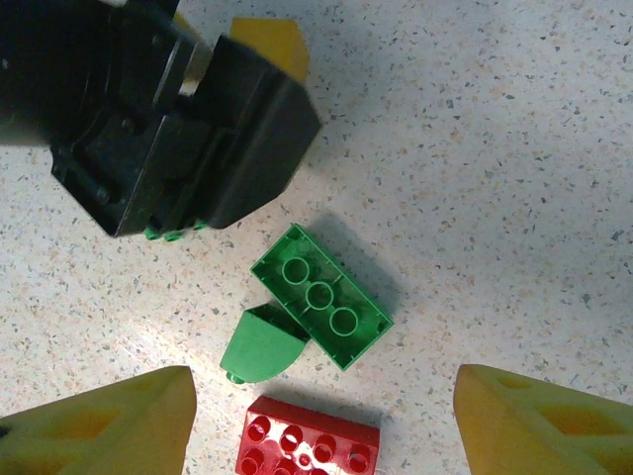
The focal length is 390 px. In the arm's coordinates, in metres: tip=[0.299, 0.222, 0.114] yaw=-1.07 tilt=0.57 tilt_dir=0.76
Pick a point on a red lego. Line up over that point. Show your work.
Red lego: pixel (289, 439)
Where the gripper would land: (354, 334)
Gap right in the image ≈ -0.031 m
Gap up in the image ≈ -0.049 m
Image right, in the arm's axes = (cos(yaw), sin(yaw)) = (cos(-1.07), sin(-1.07)) = (0.480, -0.877)
Image up, in the arm's axes = (-sin(yaw), cos(yaw)) = (0.877, 0.480)
Move = gap right × image right + gap up × image up = -0.031 × (0.480, -0.877) + (-0.049) × (0.877, 0.480) = (-0.058, 0.004) m
Target = tip + move = (0.299, 0.222) + (-0.058, 0.004) = (0.241, 0.226) m
Length of the move = √((-0.058)² + 0.004²) = 0.058 m
Already lined up (within 0.02 m)? 0.058 ≥ 0.02, so no
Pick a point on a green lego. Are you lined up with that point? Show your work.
Green lego: pixel (339, 316)
Where the gripper would land: (354, 334)
Gap right in the image ≈ -0.005 m
Gap up in the image ≈ 0.009 m
Image right, in the arm's axes = (cos(yaw), sin(yaw)) = (cos(-1.07), sin(-1.07)) = (0.480, -0.877)
Image up, in the arm's axes = (-sin(yaw), cos(yaw)) = (0.877, 0.480)
Move = gap right × image right + gap up × image up = -0.005 × (0.480, -0.877) + 0.009 × (0.877, 0.480) = (0.005, 0.009) m
Target = tip + move = (0.299, 0.222) + (0.005, 0.009) = (0.304, 0.231) m
Length of the move = √(0.005² + 0.009²) = 0.010 m
Lined up (within 0.02 m)? 0.010 < 0.02, so yes
